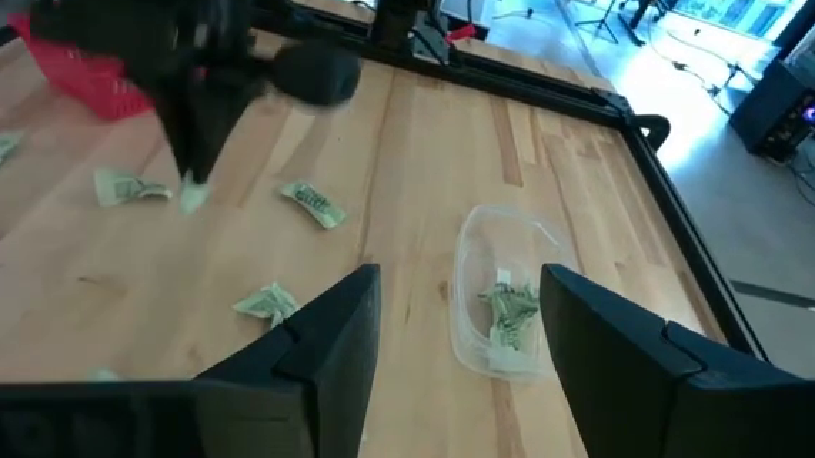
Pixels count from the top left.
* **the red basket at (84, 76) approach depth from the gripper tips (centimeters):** 30
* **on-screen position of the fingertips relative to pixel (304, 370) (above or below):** above
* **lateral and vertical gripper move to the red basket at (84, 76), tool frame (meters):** left 0.29, then up 0.03
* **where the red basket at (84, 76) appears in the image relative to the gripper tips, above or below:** above
